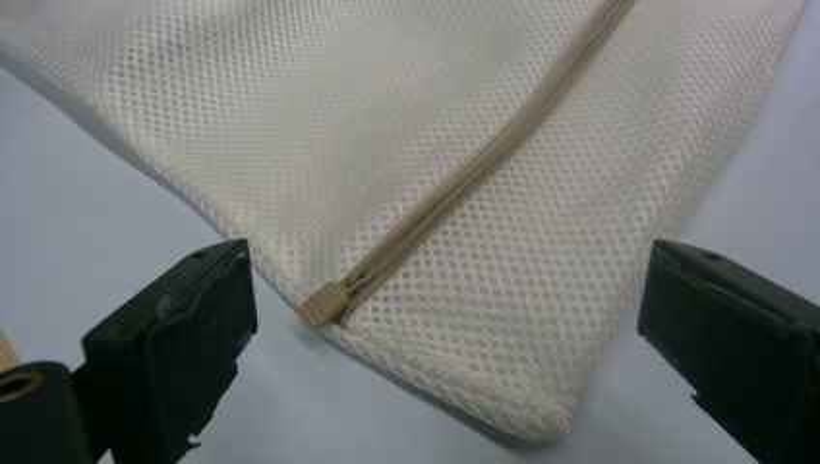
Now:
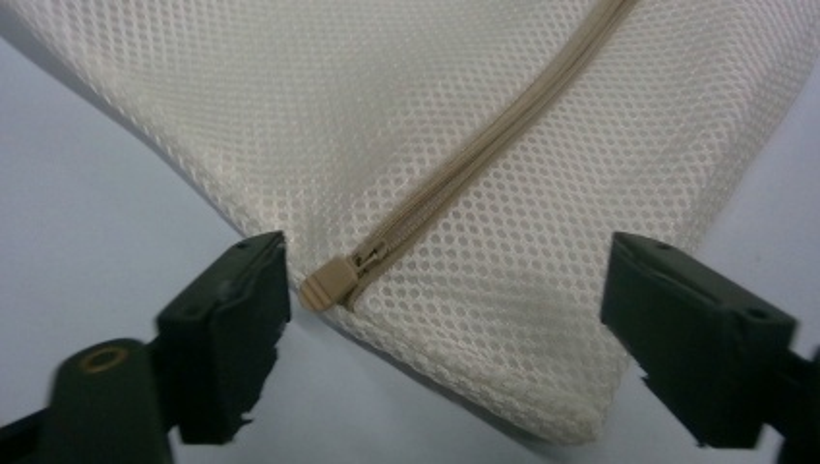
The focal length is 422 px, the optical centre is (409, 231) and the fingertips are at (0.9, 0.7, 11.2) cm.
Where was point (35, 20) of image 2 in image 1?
[98, 106]
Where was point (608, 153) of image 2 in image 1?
[573, 181]
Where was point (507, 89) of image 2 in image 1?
[481, 135]
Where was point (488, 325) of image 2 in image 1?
[464, 336]
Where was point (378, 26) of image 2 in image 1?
[373, 93]
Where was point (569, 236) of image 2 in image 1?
[536, 255]
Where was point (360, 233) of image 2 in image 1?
[352, 262]
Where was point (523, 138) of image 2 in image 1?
[495, 174]
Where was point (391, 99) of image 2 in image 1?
[381, 151]
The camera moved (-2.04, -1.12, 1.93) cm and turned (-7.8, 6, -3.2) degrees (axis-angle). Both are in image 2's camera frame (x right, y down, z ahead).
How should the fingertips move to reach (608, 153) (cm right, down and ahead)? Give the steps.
Match in image 1: (573, 181)
Lens distortion: small
Corrected for the turn = (573, 181) rotated by (7.8, -6, 3.2) degrees = (531, 132)
Parallax in x = 531 - 608 = -77 px
Pixels from centre = 531 - 409 = 122 px
Depth = (focal length × move right - pixels from centre × move ahead) / parallax = (422 × (-2.04) - 122 × 1.93) / (-77) = (-860.88 - 235.46) / (-77) = -1096.34 / (-77) = 14.2 cm
Right of the camera = (x - centre x) × depth / focal length = (608 - 409) × 14.2 / 422 = 6.7 cm
Down from the camera = (y - centre y) × depth / focal length = (153 - 231) × 14.2 / 422 = -2.6 cm
Offset = (right, down, depth) - fingertips = (6.7, -2.6, 14.2) - (0.9, 0.7, 11.2) = (5.8, -3.3, 3.0) cm
Between the fingers? no
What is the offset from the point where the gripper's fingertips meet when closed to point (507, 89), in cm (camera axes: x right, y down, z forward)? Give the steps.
Match in image 1: (481, 135)
Lens distortion: small
Corrected for the turn = (481, 135) rotated by (7.8, -6, 3.2) degrees = (445, 77)
Parallax in x = 445 - 507 = -62 px
Pixels from centre = 445 - 409 = 36 px
Depth = (focal length × move right - pixels from centre × move ahead) / parallax = (422 × (-2.04) - 36 × 1.93) / (-62) = (-860.88 - 69.48) / (-62) = -930.36 / (-62) = 15.0 cm
Right of the camera = (x - centre x) × depth / focal length = (507 - 409) × 15.0 / 422 = 3.5 cm
Down from the camera = (y - centre y) × depth / focal length = (89 - 231) × 15.0 / 422 = -5.0 cm
Offset = (right, down, depth) - fingertips = (3.5, -5.0, 15.0) - (0.9, 0.7, 11.2) = (2.6, -5.7, 3.8) cm
Between the fingers? no
